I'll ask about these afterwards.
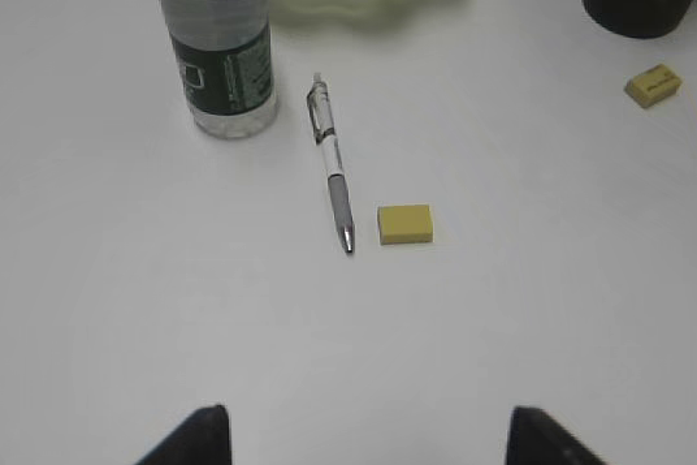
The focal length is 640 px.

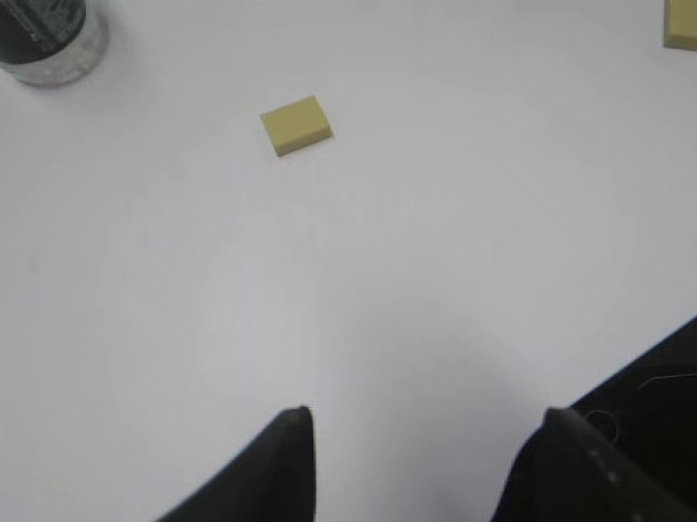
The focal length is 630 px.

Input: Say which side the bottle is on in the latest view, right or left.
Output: Left.
